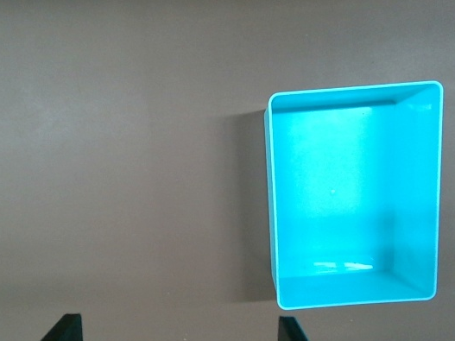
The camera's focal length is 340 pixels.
- the turquoise bin located at (273,209) offset left or right of the fingertips (inches; use signs: + is right): +4.5
- forward gap from the fingertips along the approach axis to the turquoise bin located at (273,209) (inches): 13.2
- vertical aim offset for the turquoise bin located at (273,209), gripper frame (inches; positive means up): +0.4
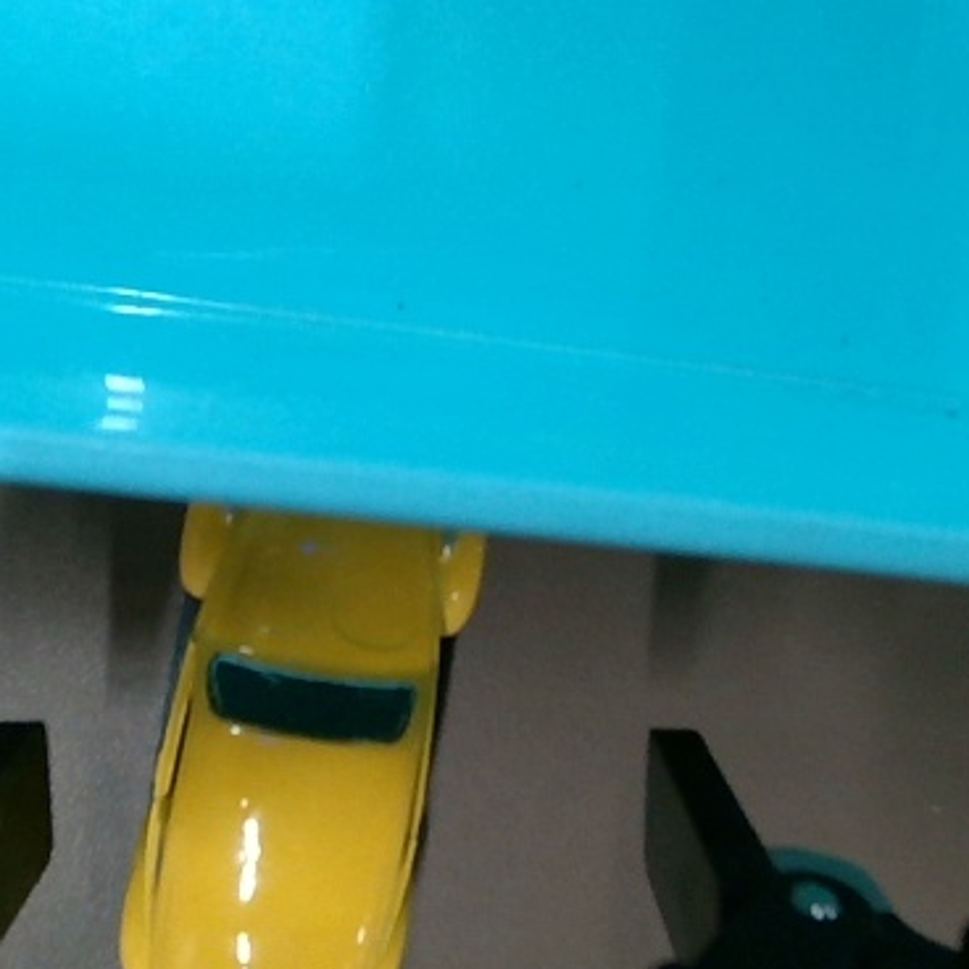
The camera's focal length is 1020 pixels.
- the car located at (290,757) offset left or right of the fingertips (inches; count right as positive): -0.3
